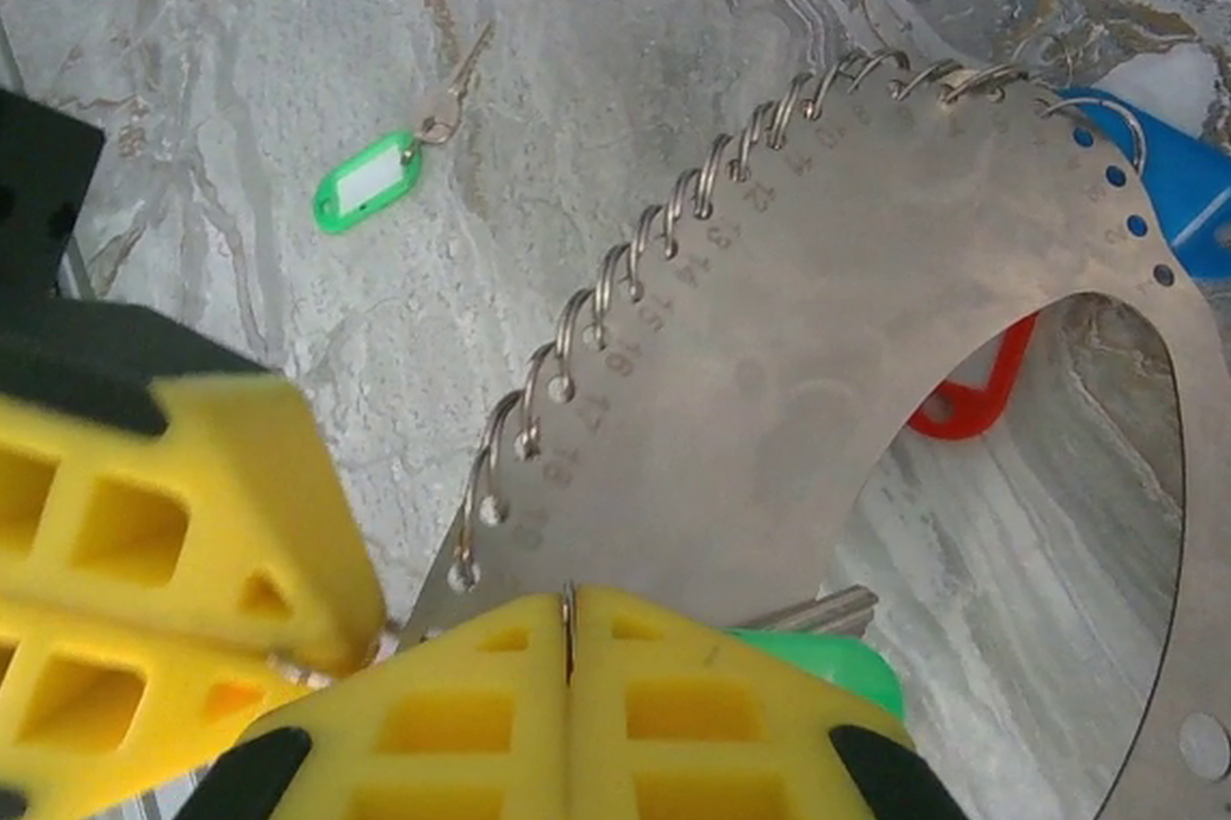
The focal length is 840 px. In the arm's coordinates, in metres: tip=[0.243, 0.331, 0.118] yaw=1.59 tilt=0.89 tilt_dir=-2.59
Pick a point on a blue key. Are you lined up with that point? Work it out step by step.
Blue key: at (1186, 190)
Where the gripper would land if lowered straight down: (693, 618)
Error right in the image ≈ 0.075 m
Error up in the image ≈ 0.071 m
Image right, in the arm's axes = (cos(yaw), sin(yaw)) = (cos(1.59), sin(1.59)) = (-0.019, 1.000)
Image up, in the arm's axes = (-sin(yaw), cos(yaw)) = (-1.000, -0.019)
Move = error right × image right + error up × image up = 0.075 × (-0.019, 1.000) + 0.071 × (-1.000, -0.019) = (-0.072, 0.074) m
New position = tip + move = (0.243, 0.331) + (-0.072, 0.074) = (0.171, 0.405) m
Length of the move = √((-0.072)² + 0.074²) = 0.103 m
Lined up (within 0.02 m)? 0.103 ≥ 0.02, so no
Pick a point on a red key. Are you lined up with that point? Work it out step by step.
Red key: at (967, 403)
Where the gripper would land if lowered straight down: (693, 618)
Error right in the image ≈ 0.034 m
Error up in the image ≈ 0.036 m
Image right, in the arm's axes = (cos(yaw), sin(yaw)) = (cos(1.59), sin(1.59)) = (-0.019, 1.000)
Image up, in the arm's axes = (-sin(yaw), cos(yaw)) = (-1.000, -0.019)
Move = error right × image right + error up × image up = 0.034 × (-0.019, 1.000) + 0.036 × (-1.000, -0.019) = (-0.037, 0.033) m
New position = tip + move = (0.243, 0.331) + (-0.037, 0.033) = (0.206, 0.364) m
Length of the move = √((-0.037)² + 0.033²) = 0.050 m
Lined up (within 0.02 m)? 0.050 ≥ 0.02, so no
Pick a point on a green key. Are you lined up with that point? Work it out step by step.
Green key: at (371, 184)
Where the gripper would land if lowered straight down: (693, 618)
Error right in the image ≈ -0.132 m
Error up in the image ≈ 0.129 m
Image right, in the arm's axes = (cos(yaw), sin(yaw)) = (cos(1.59), sin(1.59)) = (-0.019, 1.000)
Image up, in the arm's axes = (-sin(yaw), cos(yaw)) = (-1.000, -0.019)
Move = error right × image right + error up × image up = -0.132 × (-0.019, 1.000) + 0.129 × (-1.000, -0.019) = (-0.126, -0.134) m
New position = tip + move = (0.243, 0.331) + (-0.126, -0.134) = (0.117, 0.197) m
Length of the move = √((-0.126)² + (-0.134)²) = 0.184 m
Lined up (within 0.02 m)? 0.184 ≥ 0.02, so no
